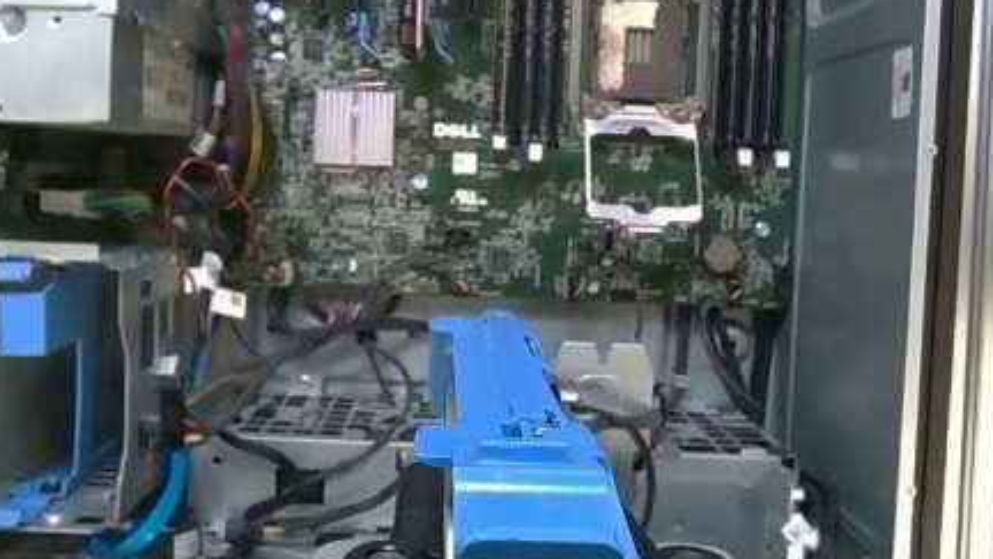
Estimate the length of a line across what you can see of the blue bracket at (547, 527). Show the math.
Physical size ≈ 2.1 cm
Opposite edges: (454, 544), (624, 513)
Size in pixels = √((624 − 454)² + (544 − 513)²) = 173 px
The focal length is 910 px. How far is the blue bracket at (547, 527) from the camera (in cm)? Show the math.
Distance = focal length × physical size / size in pixels = 910 × 2.1 / 173 = 11.0 cm
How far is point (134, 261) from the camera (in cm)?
40.5
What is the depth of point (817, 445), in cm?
47.1
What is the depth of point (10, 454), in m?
0.429
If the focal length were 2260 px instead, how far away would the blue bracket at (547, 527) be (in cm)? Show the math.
Distance = focal length × physical size / size in pixels = 2260 × 2.1 / 173 = 27.4 cm
